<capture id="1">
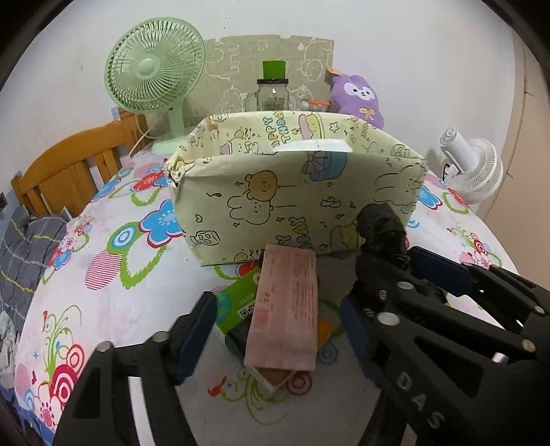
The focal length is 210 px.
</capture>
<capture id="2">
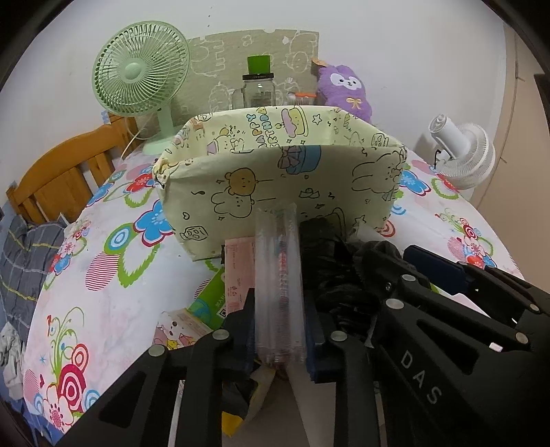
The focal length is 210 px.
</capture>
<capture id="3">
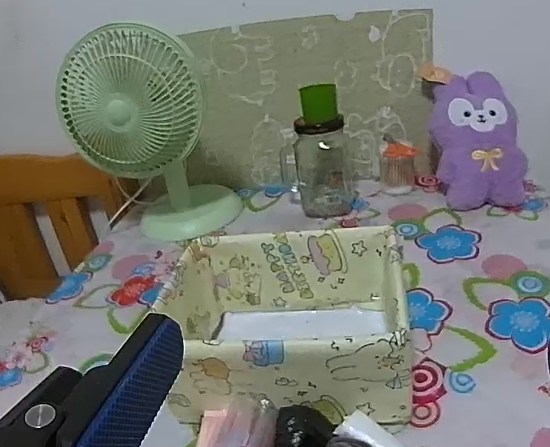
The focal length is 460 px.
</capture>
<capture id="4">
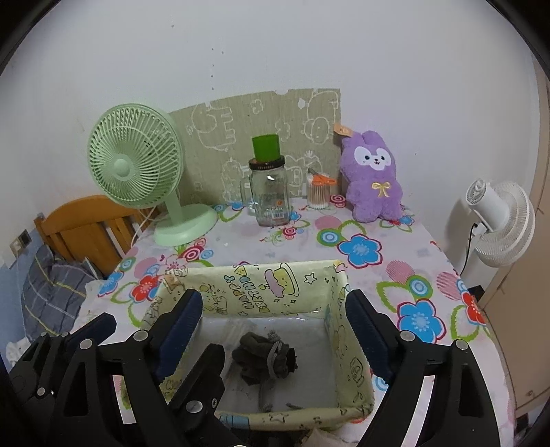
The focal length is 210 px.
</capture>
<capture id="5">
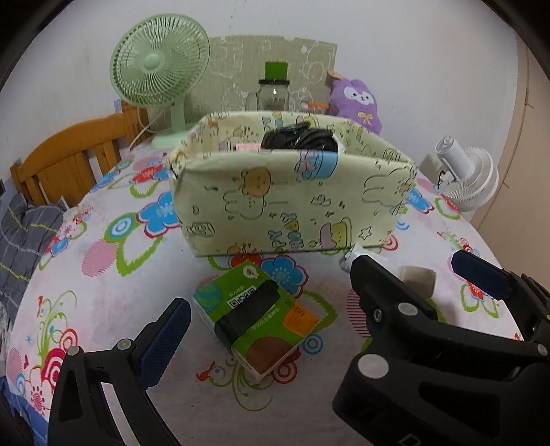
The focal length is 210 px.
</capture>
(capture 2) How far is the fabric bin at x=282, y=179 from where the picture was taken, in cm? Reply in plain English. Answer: Approximately 13.7 cm.
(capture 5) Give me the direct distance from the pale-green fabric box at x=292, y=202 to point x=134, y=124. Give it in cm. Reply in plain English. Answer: ~60.8 cm
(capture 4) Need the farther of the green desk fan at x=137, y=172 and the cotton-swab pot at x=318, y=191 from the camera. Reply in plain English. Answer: Looks like the cotton-swab pot.
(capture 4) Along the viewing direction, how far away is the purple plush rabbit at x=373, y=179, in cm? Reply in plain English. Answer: Somewhere near 39.5 cm.
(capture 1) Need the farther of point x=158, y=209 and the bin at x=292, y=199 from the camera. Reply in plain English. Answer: Point x=158, y=209 is further away.
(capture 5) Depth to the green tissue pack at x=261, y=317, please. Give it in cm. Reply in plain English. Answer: About 12.6 cm.
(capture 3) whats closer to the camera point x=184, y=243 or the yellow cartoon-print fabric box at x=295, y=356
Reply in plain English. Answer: It's the yellow cartoon-print fabric box at x=295, y=356.
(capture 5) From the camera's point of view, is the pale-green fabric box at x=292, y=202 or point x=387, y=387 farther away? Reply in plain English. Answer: The pale-green fabric box at x=292, y=202 is farther.
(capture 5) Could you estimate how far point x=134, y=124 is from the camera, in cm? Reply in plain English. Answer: Maybe 44.7 cm.
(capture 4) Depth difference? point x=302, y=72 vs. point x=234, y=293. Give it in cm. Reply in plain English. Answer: Point x=302, y=72 is farther by 15.0 cm.
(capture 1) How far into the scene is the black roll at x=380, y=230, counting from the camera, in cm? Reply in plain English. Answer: The black roll at x=380, y=230 sits about 11.0 cm away.
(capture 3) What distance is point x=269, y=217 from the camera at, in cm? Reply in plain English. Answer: Estimated at 69.6 cm.
